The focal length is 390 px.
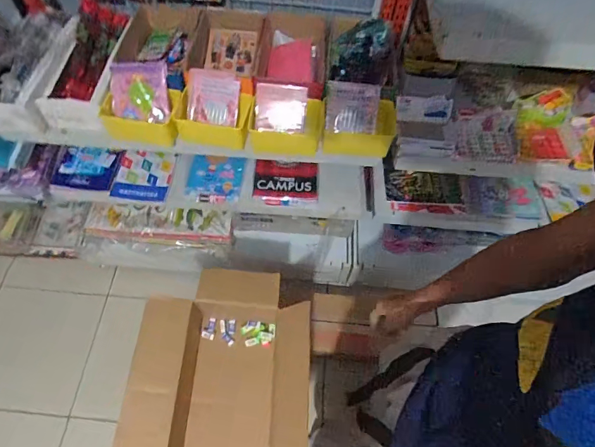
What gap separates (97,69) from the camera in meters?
0.91

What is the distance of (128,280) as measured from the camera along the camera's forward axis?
1.37 metres

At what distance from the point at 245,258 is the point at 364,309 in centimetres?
42.6

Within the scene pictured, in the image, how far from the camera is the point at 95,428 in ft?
3.87

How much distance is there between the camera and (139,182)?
1.09 meters

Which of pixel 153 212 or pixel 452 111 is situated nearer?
pixel 452 111

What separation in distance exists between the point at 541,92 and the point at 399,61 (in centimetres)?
32.9

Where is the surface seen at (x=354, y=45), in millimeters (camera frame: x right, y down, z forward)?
(141, -439, 981)

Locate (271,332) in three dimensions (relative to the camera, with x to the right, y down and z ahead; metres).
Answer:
(-0.060, 0.250, 0.901)

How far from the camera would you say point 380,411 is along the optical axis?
606 mm

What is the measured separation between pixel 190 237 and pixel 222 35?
62.9cm

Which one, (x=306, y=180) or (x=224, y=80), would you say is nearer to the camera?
(x=224, y=80)

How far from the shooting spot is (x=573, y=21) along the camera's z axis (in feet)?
2.65

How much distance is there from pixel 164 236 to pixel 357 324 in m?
0.69

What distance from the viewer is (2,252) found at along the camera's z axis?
1311 millimetres

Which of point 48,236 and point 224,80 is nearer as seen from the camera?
point 224,80

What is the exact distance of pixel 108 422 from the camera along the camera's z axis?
47.09 inches

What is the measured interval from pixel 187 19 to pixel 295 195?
1.742 ft

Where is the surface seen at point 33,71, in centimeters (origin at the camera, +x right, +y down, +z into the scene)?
(-58.1, -33.3, 84.5)

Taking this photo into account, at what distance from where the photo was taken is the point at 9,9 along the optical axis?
882mm

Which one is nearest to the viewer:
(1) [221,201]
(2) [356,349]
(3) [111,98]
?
(3) [111,98]

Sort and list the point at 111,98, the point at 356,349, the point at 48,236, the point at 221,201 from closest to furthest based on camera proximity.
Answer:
the point at 111,98 → the point at 221,201 → the point at 356,349 → the point at 48,236

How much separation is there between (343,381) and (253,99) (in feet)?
2.84
